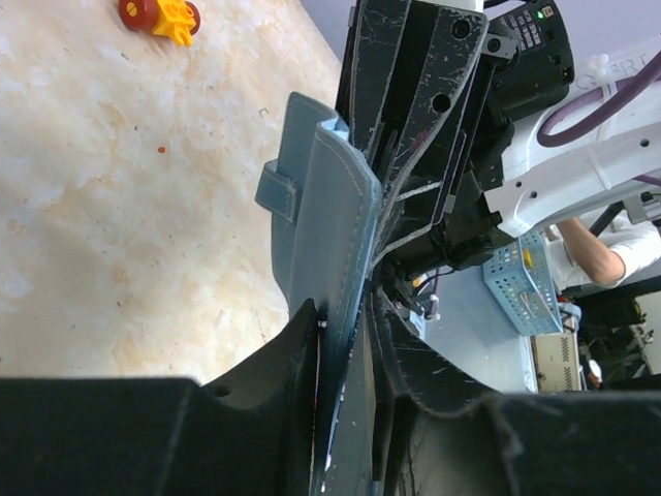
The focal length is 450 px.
Operator: If I'm looking through this camera, how far away is the spot at pixel (194, 268) in centimeters? Answer in a sentence.
Robot: Measured from the camera, the spot at pixel (194, 268) is 31.6 cm away.
Operator: If I'm looking through this camera, how far away is the spot at pixel (187, 346) in centimeters? Answer in a sentence.
Robot: Measured from the camera, the spot at pixel (187, 346) is 29.0 cm away.
Operator: If I'm looking through this camera, how far away is the spot at pixel (631, 315) in centimeters? Answer in a sentence.
Robot: Measured from the camera, the spot at pixel (631, 315) is 474.0 cm away.
Operator: If I'm looking through this camera, how far away is the spot at pixel (511, 233) in centimeters? Answer in a sentence.
Robot: Measured from the camera, the spot at pixel (511, 233) is 46.8 cm away.
Operator: If I'm looking through this camera, how far away is the spot at pixel (139, 192) in centimeters? Answer in a sentence.
Robot: Measured from the camera, the spot at pixel (139, 192) is 30.1 cm away.
Operator: If I'm looking through this camera, how far away is the spot at pixel (246, 160) in centimeters? Answer in a sentence.
Robot: Measured from the camera, the spot at pixel (246, 160) is 40.7 cm away.
Operator: At what distance from the camera does the spot at pixel (403, 345) appear in centimeters? Answer in a sentence.
Robot: The depth of the spot at pixel (403, 345) is 10.2 cm.
Operator: Say how far the spot at pixel (187, 346) is from the spot at pixel (511, 233). Use centimeters. Answer in a sentence.
Robot: The distance from the spot at pixel (187, 346) to the spot at pixel (511, 233) is 34.5 cm.
